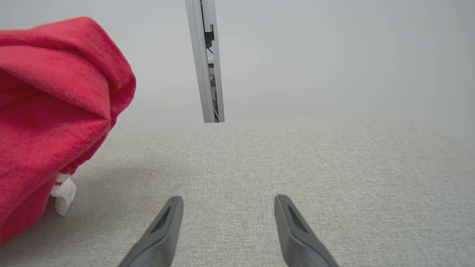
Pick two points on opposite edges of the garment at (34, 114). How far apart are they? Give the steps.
Physical span ≈ 14.3 cm
Edges: (34, 27), (34, 223)
Span in the image = 223 − 27 = 196 px
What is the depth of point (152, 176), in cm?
26.8
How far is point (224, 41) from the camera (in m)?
0.569
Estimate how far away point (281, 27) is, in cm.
54.5
